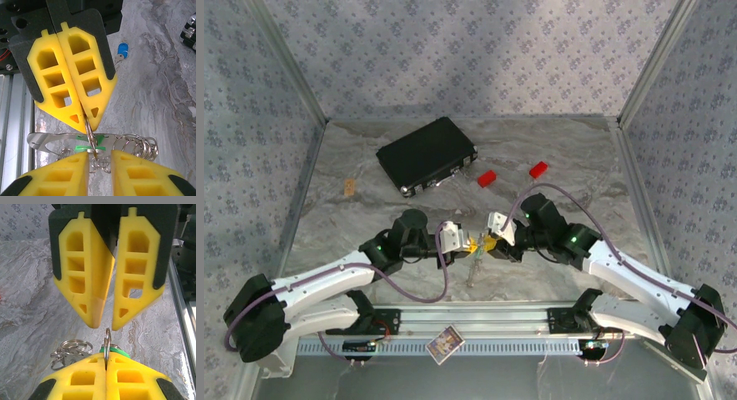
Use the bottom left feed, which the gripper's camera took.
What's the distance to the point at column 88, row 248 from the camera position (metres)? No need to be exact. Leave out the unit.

0.09

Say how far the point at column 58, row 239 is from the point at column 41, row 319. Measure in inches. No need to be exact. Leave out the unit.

11

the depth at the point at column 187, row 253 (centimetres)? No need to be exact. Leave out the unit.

33

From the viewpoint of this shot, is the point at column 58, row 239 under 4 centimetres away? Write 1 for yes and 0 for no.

0

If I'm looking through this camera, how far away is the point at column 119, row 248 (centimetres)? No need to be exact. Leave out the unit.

8

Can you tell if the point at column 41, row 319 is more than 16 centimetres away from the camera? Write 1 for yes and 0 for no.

1

